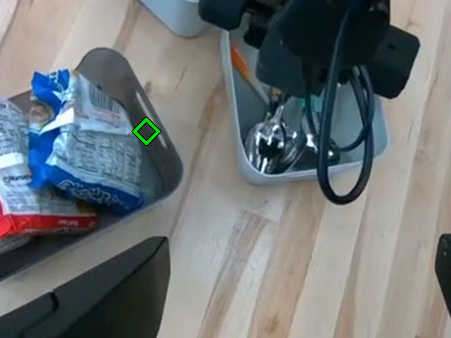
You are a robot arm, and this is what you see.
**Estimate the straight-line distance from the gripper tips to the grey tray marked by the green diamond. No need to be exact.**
32 centimetres.

